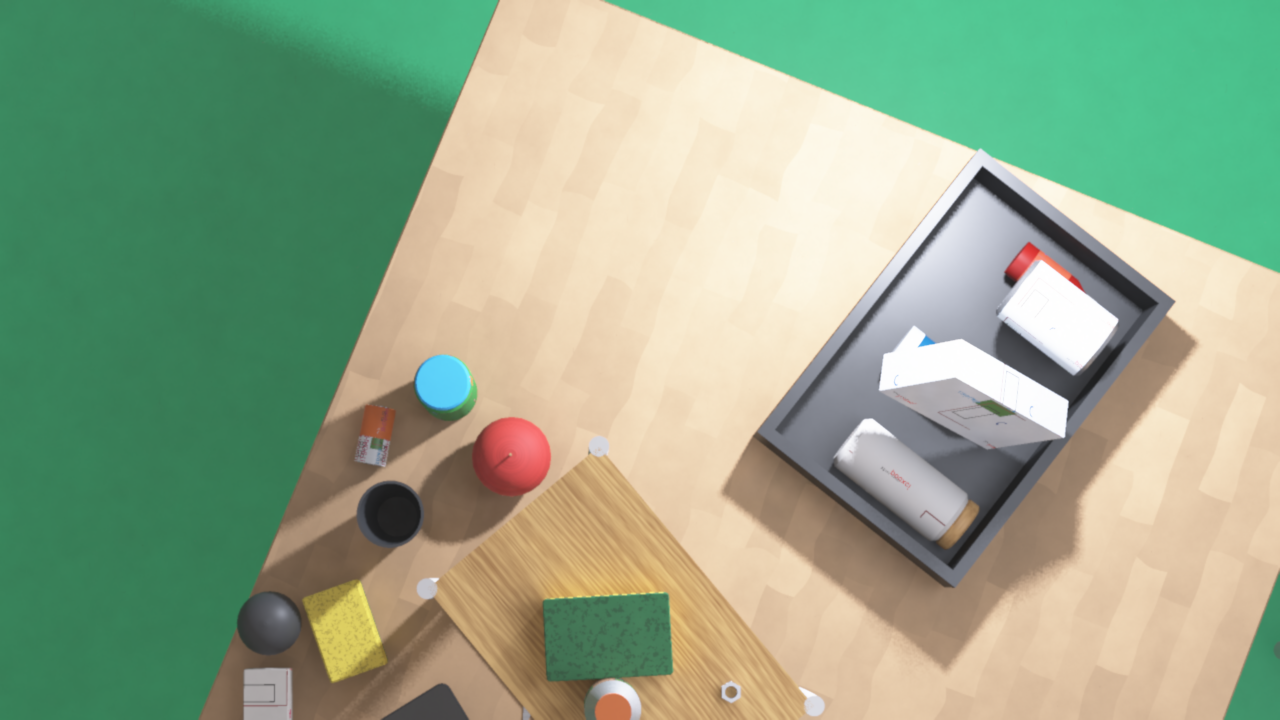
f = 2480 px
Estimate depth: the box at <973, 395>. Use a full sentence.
The box at <973, 395> appears at a camera distance of 2.45 m.
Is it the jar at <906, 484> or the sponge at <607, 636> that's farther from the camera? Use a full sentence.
Measured from the camera, the farther of the jar at <906, 484> and the sponge at <607, 636> is the jar.
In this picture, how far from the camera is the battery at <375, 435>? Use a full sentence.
Seen from the camera, the battery at <375, 435> lies at a depth of 2.60 m.
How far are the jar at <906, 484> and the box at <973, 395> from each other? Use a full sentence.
A straight line from the jar at <906, 484> to the box at <973, 395> would be 0.16 m long.
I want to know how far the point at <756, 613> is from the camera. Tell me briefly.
The point at <756, 613> is at a depth of 2.62 m.
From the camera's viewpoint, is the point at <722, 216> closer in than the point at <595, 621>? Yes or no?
no
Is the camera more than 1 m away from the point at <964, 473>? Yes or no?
yes
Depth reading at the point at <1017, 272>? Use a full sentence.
The point at <1017, 272> appears at a camera distance of 2.62 m.
